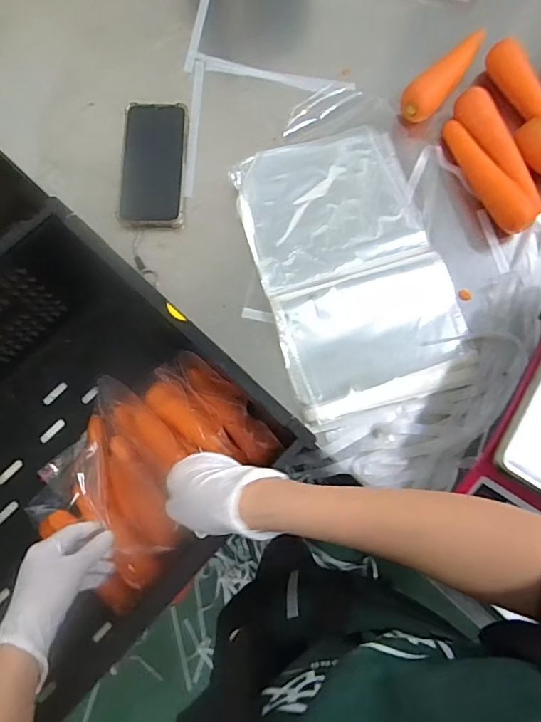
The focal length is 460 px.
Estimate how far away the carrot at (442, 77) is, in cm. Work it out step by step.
Edges: (485, 35), (401, 119)
True size parallel to the image plane ≈ 15.5 cm
Size in pixels = sqrt((485 - 401)^2 + (119 - 35)^2) = 119 px
Depth = focal length * true size / size in pixels = 460 * 15.5 / 119 = 59.9 cm
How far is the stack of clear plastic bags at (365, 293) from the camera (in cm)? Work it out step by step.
Edges: (314, 141), (395, 402)
True size parallel to the image plane ≈ 32.1 cm
Size in pixels = sqrt((395 - 314)^2 + (402 - 141)^2) = 273 px
Depth = focal length * true size / size in pixels = 460 * 32.1 / 273 = 54.1 cm
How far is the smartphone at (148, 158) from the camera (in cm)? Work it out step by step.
Edges: (157, 103), (148, 227)
True size parallel to the image plane ≈ 15.2 cm
Size in pixels = sqrt((157 - 148)^2 + (227 - 103)^2) = 124 px
Depth = focal length * true size / size in pixels = 460 * 15.2 / 124 = 56.4 cm
